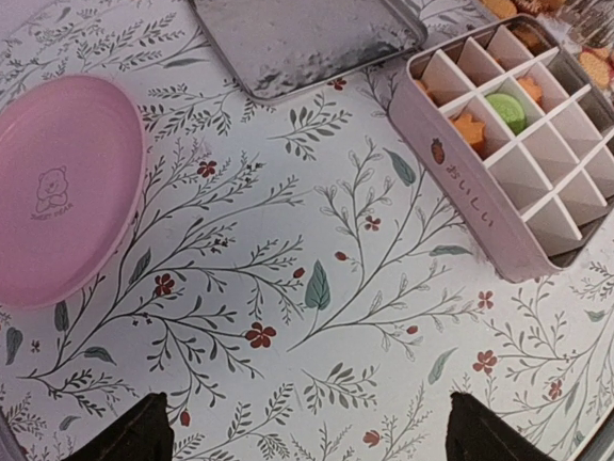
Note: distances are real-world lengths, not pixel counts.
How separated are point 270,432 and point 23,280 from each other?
221 millimetres

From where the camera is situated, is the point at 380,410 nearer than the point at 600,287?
Yes

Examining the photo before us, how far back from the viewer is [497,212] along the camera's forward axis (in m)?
0.217

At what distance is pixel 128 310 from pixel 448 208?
245mm

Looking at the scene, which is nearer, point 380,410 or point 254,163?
point 380,410

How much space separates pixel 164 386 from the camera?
0.722 ft

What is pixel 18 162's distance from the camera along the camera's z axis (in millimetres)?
250

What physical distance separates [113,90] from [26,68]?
0.538ft

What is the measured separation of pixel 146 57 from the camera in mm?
287

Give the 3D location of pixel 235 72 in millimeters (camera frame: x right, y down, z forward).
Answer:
(-59, -131, 277)

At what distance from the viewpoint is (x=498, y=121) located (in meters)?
0.224

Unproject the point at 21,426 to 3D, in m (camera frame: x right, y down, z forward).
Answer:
(-0.231, 0.158, 0.201)

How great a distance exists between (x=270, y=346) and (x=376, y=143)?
16.8 cm

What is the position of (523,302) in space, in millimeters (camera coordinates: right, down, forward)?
(168, 56, 244)

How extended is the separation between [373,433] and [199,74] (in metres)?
0.311

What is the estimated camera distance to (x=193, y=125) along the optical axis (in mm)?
270

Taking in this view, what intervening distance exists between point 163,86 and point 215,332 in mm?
206

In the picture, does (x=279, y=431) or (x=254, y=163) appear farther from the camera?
(x=254, y=163)

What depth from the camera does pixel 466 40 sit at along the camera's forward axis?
248 mm

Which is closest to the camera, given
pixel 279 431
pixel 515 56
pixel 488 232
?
pixel 279 431

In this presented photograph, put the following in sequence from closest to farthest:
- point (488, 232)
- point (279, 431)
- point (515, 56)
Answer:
point (279, 431), point (488, 232), point (515, 56)

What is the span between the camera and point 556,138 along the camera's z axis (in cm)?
22.7

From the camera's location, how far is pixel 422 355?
0.232m
